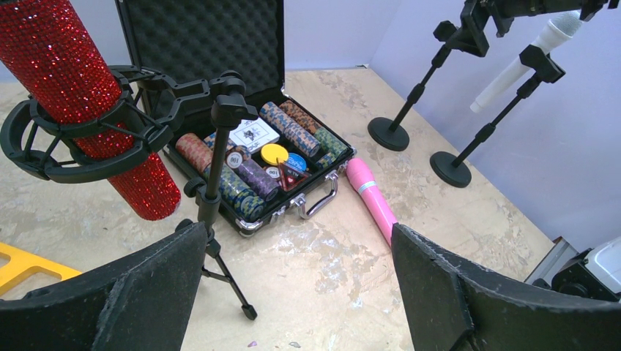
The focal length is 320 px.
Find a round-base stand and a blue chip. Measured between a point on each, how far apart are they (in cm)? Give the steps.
Round-base stand: pixel (455, 175), depth ≈ 74.6 cm
Blue chip: pixel (296, 161), depth ≈ 58.0 cm
Gap across the image ≈ 37.0 cm
Depth gap = 74.6 - 58.0 = 16.6 cm
Straight-line distance = sqrt(gap across the image^2 + depth gap^2) = sqrt(37.0^2 + 16.6^2) = 40.6 cm
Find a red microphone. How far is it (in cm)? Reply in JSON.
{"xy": [50, 56], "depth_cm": 14.5}
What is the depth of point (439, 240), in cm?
60.4
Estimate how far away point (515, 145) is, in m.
0.773
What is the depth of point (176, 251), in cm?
11.4
